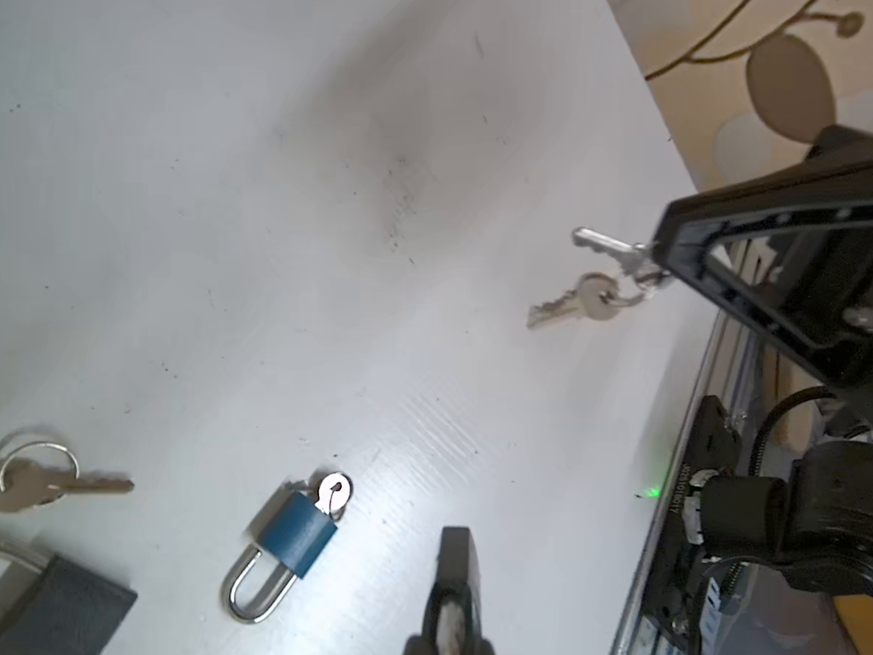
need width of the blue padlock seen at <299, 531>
2.4 cm
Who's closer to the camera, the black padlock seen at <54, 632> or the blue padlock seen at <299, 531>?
the black padlock
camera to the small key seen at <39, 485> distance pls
15.9 cm
